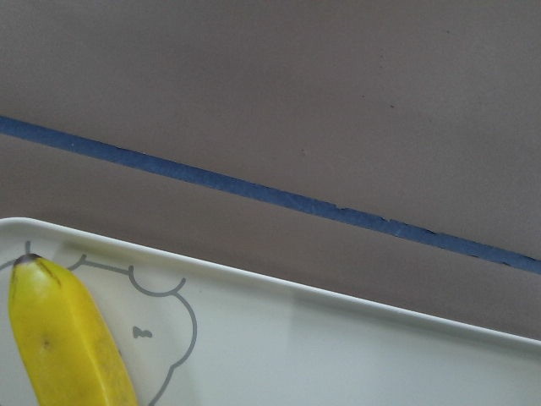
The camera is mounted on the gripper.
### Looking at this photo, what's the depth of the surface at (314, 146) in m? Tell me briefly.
It's about 0.250 m away.

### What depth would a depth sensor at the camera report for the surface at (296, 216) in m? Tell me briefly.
About 0.240 m.

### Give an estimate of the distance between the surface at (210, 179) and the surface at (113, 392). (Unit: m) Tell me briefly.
Approximately 0.120 m.

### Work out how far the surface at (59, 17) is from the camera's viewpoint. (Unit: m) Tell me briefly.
Roughly 0.238 m.

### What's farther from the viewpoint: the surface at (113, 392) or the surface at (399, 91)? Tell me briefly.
The surface at (399, 91), it's more distant.

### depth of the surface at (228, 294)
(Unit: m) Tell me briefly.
About 0.223 m from the camera.

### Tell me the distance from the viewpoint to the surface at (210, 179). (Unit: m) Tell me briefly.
I'd say 0.235 m.

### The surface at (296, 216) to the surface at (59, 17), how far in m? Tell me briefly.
Approximately 0.188 m.

